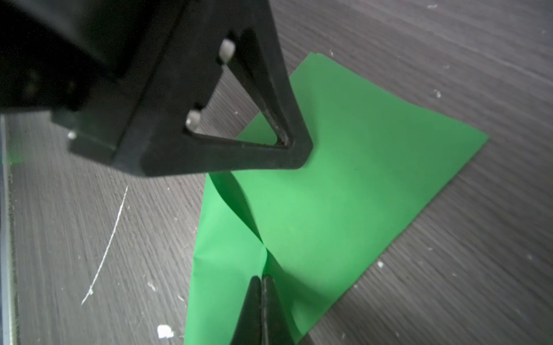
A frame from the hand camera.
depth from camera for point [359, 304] 83 mm.
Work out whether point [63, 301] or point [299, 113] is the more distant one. Point [63, 301].
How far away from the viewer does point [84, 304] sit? 131 mm.
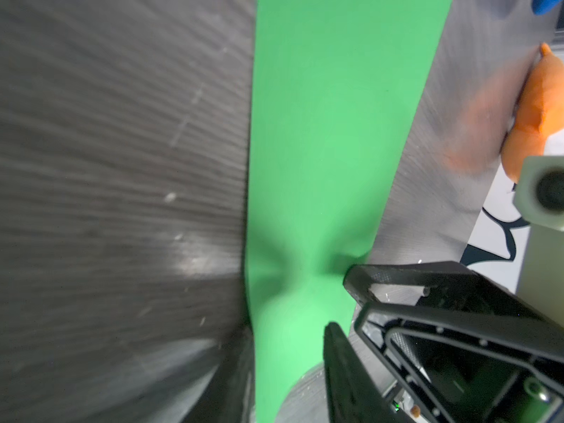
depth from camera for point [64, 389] 59 mm.
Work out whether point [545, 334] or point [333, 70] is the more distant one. Point [545, 334].
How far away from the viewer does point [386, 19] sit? 81 mm.
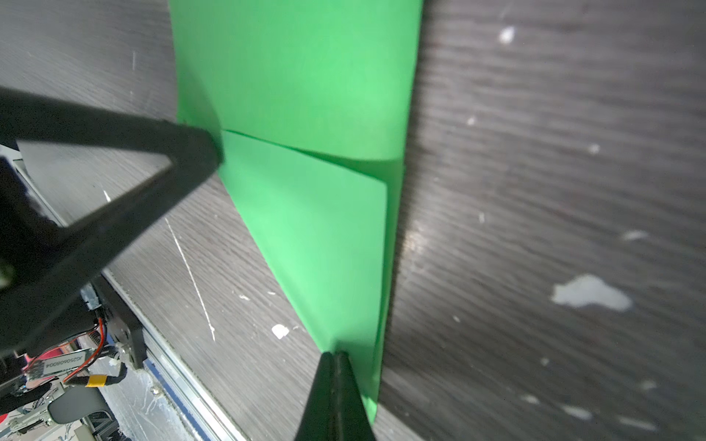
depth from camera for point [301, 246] 87 mm.
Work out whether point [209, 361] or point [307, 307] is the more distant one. Point [209, 361].
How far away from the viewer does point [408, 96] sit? 56 mm.
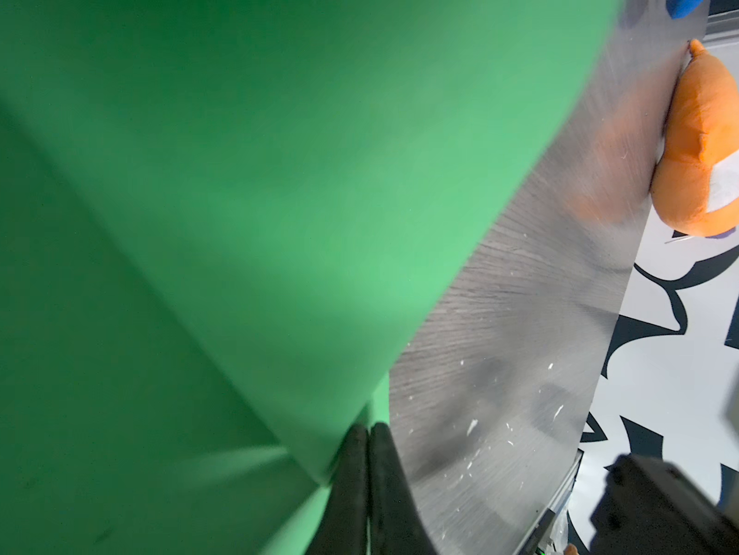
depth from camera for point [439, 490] 161 mm.
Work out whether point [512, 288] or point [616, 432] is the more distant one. Point [616, 432].
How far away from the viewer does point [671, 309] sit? 529 mm.
